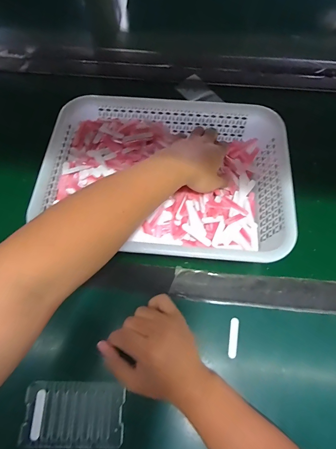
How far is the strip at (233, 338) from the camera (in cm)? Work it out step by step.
Edge pixels: (235, 317), (231, 359)
True size ≈ 5.7 cm
Apparent size = √((235 - 231)² + (359 - 317)²) = 42 px
Focal length ≈ 280 px
Depth = focal length · true size / apparent size = 280 · 5.7 / 42 = 38.0 cm
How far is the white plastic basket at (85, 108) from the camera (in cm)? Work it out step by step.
Edge pixels: (38, 170), (294, 189)
True size ≈ 40.4 cm
Apparent size = √((294 - 38)² + (189 - 170)²) = 257 px
Depth = focal length · true size / apparent size = 280 · 40.4 / 257 = 44.0 cm
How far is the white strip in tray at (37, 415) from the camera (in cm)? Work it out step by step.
Edge pixels: (42, 389), (33, 441)
True size ≈ 6.5 cm
Apparent size = √((42 - 33)² + (441 - 389)²) = 53 px
Depth = focal length · true size / apparent size = 280 · 6.5 / 53 = 34.3 cm
